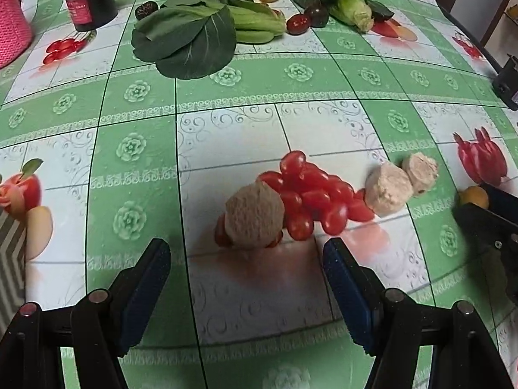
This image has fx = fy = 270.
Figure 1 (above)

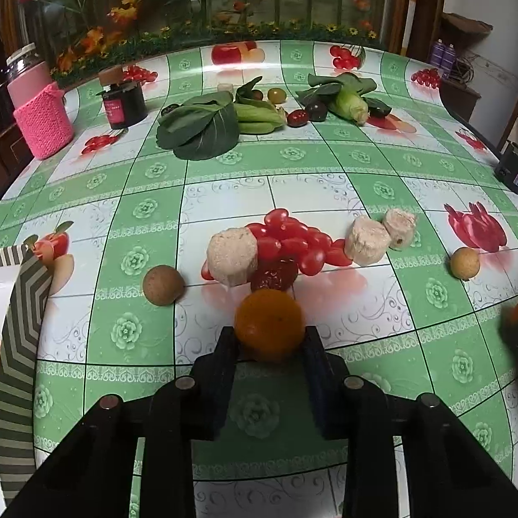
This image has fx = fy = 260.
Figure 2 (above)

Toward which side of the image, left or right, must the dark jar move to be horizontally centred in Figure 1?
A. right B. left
A

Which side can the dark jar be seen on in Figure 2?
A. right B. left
B

